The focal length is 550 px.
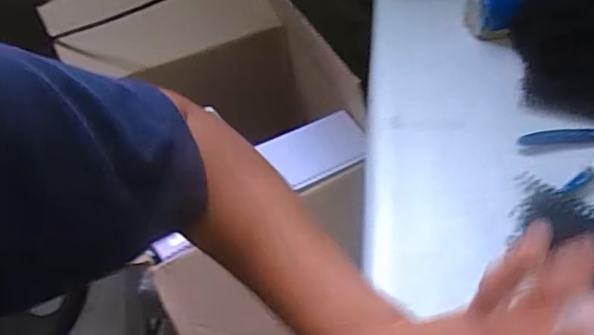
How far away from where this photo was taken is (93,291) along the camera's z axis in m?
1.230

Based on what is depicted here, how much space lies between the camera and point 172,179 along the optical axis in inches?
12.75

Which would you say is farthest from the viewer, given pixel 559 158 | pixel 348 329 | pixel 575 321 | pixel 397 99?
pixel 397 99

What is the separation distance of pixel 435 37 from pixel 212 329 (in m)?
0.405

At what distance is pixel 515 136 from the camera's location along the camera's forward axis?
50.5 centimetres

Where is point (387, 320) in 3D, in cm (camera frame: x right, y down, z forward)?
(4.8, 8.1, 29.2)

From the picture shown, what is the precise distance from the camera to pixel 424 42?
623 mm

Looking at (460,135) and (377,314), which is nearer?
(377,314)

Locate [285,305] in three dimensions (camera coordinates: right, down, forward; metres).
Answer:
(-0.006, 0.077, 0.315)

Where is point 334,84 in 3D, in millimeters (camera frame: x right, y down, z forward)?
(53, -114, 758)

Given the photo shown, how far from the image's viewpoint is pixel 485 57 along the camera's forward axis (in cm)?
58.1

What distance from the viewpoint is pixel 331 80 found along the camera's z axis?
75.6 centimetres

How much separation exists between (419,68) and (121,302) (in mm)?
912

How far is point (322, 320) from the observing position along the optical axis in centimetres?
30.2

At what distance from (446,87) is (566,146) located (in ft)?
0.421

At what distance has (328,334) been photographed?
11.68 inches

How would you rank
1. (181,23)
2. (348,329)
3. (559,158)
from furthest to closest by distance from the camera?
(181,23) > (559,158) > (348,329)

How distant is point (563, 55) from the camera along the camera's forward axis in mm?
556

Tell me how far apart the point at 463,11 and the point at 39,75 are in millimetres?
513

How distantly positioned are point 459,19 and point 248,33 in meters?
0.292

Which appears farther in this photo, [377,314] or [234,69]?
[234,69]

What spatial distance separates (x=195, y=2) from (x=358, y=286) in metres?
0.523

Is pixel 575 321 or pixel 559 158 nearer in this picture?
pixel 575 321
